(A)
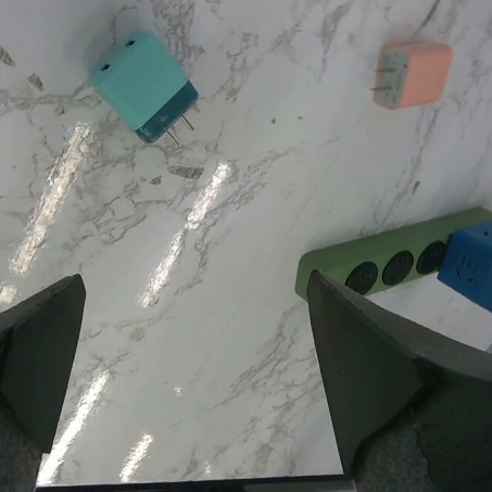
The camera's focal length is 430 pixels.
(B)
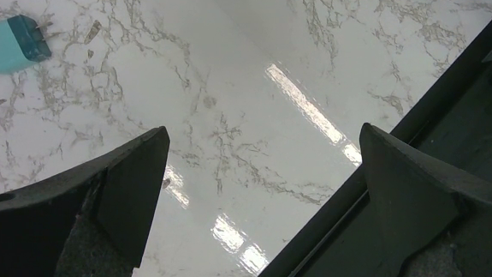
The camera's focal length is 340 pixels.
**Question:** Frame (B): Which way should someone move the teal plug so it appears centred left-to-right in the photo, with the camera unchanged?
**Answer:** right

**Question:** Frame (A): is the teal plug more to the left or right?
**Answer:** left

